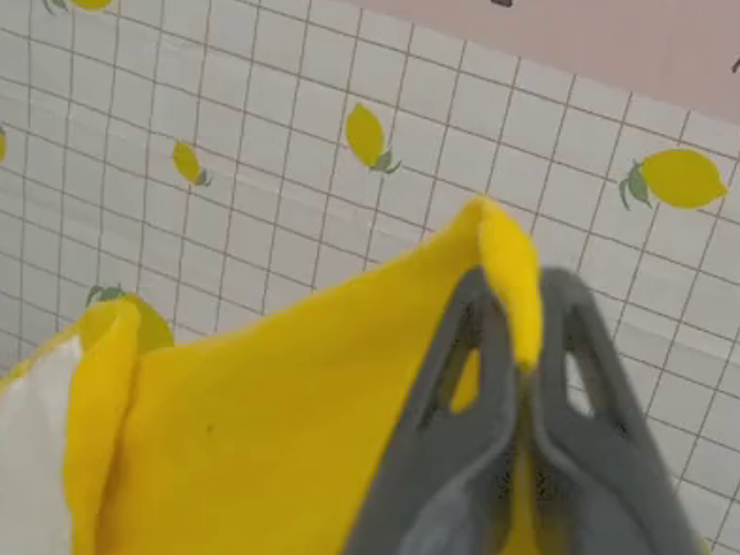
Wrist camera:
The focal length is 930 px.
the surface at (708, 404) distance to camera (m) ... 0.789
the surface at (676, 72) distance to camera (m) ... 0.703
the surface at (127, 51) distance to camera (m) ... 0.912
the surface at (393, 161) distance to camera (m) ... 0.835
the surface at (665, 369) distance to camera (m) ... 0.792
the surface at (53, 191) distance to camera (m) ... 1.014
